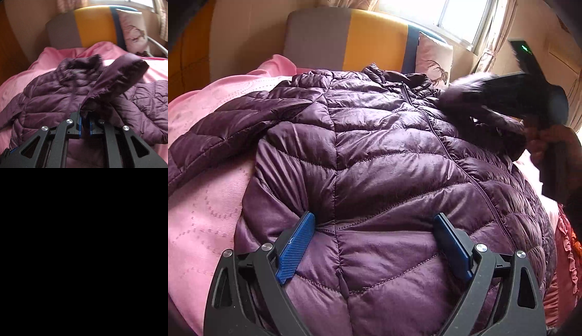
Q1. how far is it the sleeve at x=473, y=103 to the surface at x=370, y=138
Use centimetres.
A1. 19.8 cm

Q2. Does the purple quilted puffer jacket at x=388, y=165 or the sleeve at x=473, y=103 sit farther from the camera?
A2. The sleeve

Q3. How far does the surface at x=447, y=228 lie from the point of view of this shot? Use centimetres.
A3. 8.8 cm

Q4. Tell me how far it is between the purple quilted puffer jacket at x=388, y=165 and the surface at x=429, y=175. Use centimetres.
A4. 3.5 cm

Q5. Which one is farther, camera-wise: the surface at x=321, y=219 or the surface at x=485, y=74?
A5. The surface at x=485, y=74

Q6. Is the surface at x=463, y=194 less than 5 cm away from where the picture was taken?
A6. No

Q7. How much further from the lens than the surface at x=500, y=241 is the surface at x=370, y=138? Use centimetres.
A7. 6.3 cm

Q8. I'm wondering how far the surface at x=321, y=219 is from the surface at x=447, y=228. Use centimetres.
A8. 8.8 cm

